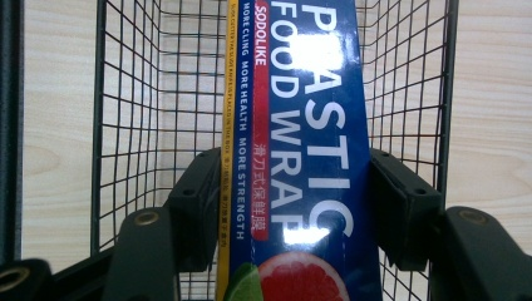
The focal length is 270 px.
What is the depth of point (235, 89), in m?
0.088
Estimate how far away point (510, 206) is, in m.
0.211
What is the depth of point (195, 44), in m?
0.182
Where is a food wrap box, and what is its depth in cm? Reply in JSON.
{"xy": [297, 253], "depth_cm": 7.6}
